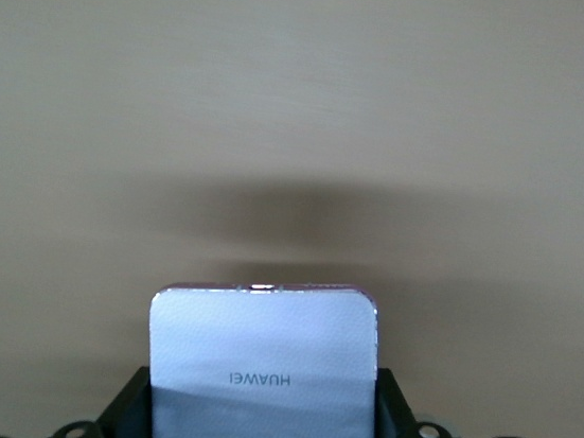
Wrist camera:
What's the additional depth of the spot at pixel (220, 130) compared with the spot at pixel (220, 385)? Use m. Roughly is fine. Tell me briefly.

Estimated 0.07 metres.

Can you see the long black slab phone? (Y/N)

N.

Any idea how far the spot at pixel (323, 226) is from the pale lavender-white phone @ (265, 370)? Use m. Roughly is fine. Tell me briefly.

Close to 0.09 metres.

